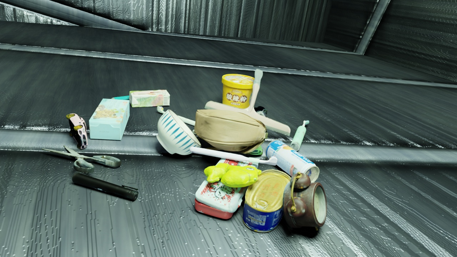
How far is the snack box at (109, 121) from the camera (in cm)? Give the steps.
Edge pixels: (109, 98), (109, 139)
Actual size across the line of sight ≈ 10.9 cm
Size in pixels = 139 − 98 = 41 px
Focal length ≈ 330 px
Distance from the camera = focal length × actual size / size in pixels = 330 × 10.9 / 41 = 87.7 cm
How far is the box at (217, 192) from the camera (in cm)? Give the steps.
Edge pixels: (235, 161), (210, 215)
Actual size across the line of sight ≈ 12.1 cm
Size in pixels = √((235 − 210)² + (215 − 161)²) = 60 px
Distance from the camera = focal length × actual size / size in pixels = 330 × 12.1 / 60 = 66.5 cm
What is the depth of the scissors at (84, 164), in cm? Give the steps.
Edge pixels: (43, 148), (120, 166)
Actual size across the line of sight ≈ 16.6 cm
Size in pixels = √((120 − 43)² + (166 − 148)²) = 79 px
Distance from the camera = focal length × actual size / size in pixels = 330 × 16.6 / 79 = 69.3 cm
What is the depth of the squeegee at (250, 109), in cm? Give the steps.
Edge pixels: (205, 103), (290, 132)
Actual size across the line of sight ≈ 26.6 cm
Size in pixels = √((290 − 205)² + (132 − 103)²) = 90 px
Distance from the camera = focal length × actual size / size in pixels = 330 × 26.6 / 90 = 97.5 cm
